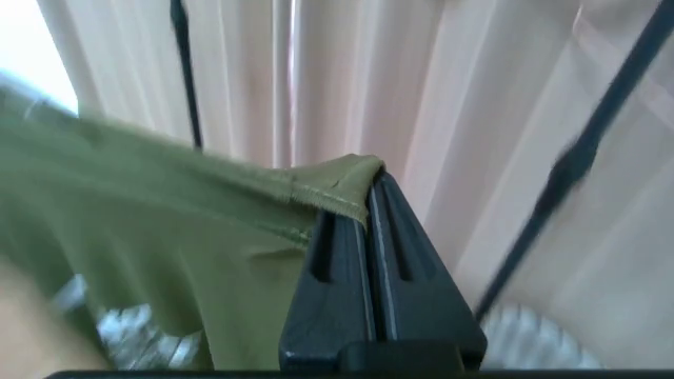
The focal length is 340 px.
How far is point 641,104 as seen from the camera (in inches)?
18.04

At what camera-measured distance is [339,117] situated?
73.2cm

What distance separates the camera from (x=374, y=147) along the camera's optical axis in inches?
28.68

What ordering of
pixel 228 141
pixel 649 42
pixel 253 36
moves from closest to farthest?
1. pixel 649 42
2. pixel 253 36
3. pixel 228 141

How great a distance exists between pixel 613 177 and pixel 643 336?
34.3 cm

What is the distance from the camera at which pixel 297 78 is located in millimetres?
721

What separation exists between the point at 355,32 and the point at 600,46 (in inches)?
14.72

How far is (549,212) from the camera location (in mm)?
594

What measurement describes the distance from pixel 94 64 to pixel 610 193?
1379 mm

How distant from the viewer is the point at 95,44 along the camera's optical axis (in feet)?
3.328

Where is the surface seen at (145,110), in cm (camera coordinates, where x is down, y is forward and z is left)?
(-25.9, 107.6, 60.1)

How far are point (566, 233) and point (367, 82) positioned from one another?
45.6 centimetres

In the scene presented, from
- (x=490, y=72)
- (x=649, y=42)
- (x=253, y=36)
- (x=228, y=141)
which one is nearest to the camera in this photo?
(x=649, y=42)

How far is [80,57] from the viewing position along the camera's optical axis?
108.8 cm

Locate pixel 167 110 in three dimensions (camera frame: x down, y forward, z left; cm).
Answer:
(-24.8, 103.3, 50.8)

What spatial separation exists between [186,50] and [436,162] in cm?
64.5

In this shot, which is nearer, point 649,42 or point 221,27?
point 649,42

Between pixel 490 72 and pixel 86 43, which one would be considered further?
pixel 86 43

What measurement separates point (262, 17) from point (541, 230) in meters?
0.670

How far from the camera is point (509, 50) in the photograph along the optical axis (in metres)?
0.509

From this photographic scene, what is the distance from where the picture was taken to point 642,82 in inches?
17.61

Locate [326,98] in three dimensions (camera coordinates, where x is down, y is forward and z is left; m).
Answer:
(-0.191, 0.702, 0.017)
